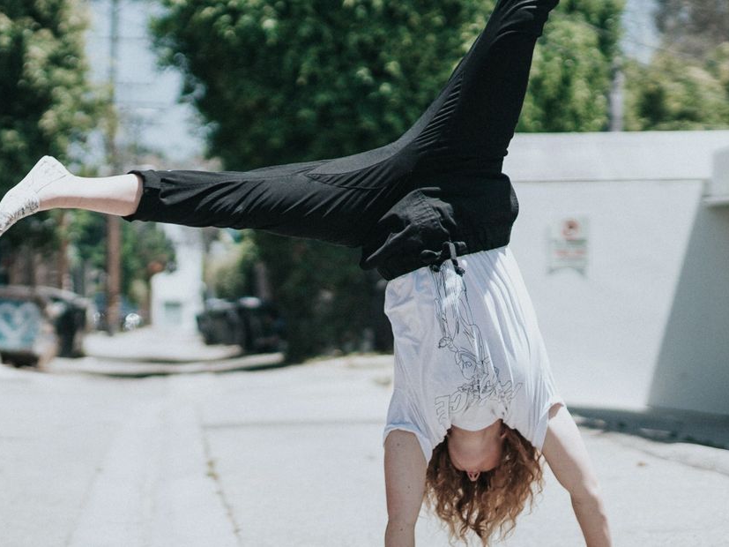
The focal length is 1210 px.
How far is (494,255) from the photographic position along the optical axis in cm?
348

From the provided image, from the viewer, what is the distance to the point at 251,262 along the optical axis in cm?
4063

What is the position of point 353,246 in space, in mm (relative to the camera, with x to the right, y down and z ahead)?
(-35, -81, 3658)

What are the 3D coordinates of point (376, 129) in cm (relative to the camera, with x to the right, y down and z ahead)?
(21, -242, 2038)

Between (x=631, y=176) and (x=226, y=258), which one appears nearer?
(x=631, y=176)

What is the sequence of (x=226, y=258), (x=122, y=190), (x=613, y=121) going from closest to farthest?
(x=122, y=190) → (x=613, y=121) → (x=226, y=258)

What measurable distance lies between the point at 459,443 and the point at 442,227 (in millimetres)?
653

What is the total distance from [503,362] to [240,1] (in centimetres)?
1756

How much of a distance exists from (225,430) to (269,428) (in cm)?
40

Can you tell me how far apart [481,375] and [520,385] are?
4.9 inches

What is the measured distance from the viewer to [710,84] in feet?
96.7

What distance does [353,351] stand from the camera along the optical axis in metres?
23.2

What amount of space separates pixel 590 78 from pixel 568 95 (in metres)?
0.95

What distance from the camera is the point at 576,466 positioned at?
3.48 meters

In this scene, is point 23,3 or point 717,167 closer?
point 717,167

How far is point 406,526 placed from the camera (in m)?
3.47

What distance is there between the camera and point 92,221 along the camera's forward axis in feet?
188

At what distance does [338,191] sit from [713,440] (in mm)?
6781

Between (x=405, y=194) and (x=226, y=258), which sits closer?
(x=405, y=194)

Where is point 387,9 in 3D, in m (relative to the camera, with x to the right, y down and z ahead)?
(0.39, -4.46, 20.49)

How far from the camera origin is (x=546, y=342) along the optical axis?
41.6 feet

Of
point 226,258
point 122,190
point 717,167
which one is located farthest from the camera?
point 226,258

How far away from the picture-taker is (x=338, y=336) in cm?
2331
